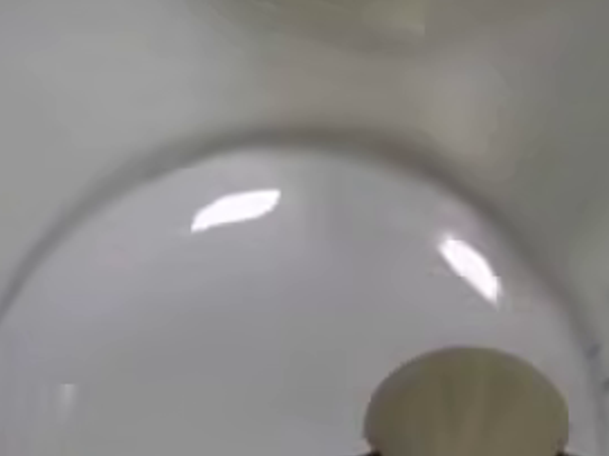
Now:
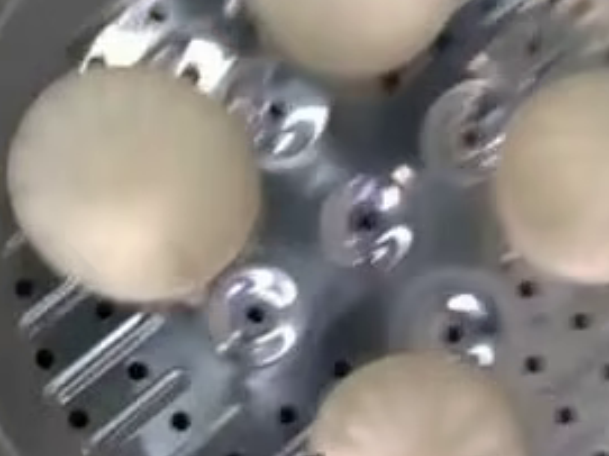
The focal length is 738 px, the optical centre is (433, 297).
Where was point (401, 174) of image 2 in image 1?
out of view
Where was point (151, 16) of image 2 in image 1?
out of view
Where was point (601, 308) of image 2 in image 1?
out of view
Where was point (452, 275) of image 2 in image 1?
out of view
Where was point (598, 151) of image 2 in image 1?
out of view
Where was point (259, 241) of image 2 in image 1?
out of view
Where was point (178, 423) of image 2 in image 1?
out of view
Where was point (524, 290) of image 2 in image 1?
out of view
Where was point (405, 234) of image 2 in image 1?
out of view
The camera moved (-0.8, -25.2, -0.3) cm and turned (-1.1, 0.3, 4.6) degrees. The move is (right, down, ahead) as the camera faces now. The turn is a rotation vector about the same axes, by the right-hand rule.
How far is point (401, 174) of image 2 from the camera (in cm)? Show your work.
Match in image 1: out of view, so can't triangulate
Depth ~ 26.6 cm
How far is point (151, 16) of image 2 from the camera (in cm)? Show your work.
Match in image 1: out of view, so can't triangulate
Depth ~ 26.2 cm
